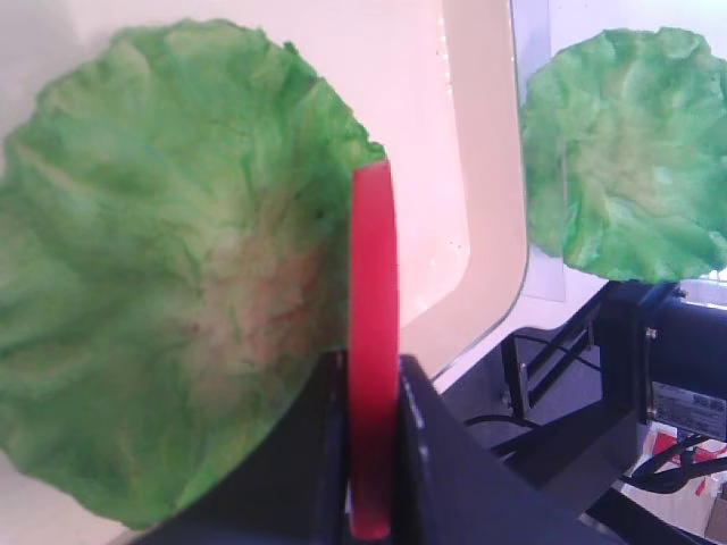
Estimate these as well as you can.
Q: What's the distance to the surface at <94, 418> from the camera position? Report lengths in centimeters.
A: 11.9 cm
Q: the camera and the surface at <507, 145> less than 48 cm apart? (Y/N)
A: Y
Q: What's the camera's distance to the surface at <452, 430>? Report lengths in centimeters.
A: 8.5 cm
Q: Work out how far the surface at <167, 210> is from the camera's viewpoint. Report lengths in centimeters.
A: 12.3 cm
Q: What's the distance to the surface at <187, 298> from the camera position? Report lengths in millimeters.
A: 130 mm
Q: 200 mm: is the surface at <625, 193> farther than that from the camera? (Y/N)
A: Y
